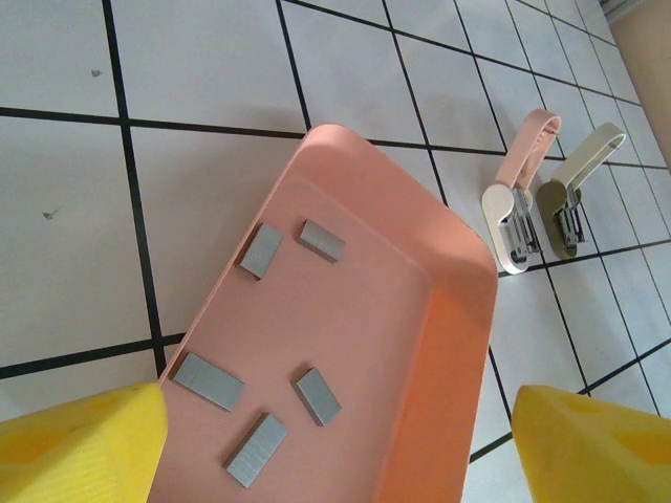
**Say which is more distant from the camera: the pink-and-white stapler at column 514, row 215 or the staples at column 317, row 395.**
the pink-and-white stapler

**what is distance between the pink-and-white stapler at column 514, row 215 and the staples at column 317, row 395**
0.198 metres

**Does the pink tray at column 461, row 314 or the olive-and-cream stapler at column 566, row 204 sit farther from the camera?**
the olive-and-cream stapler

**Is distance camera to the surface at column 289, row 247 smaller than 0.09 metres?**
no

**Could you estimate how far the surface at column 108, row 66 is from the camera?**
0.190 metres

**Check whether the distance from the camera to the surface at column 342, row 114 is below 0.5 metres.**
yes

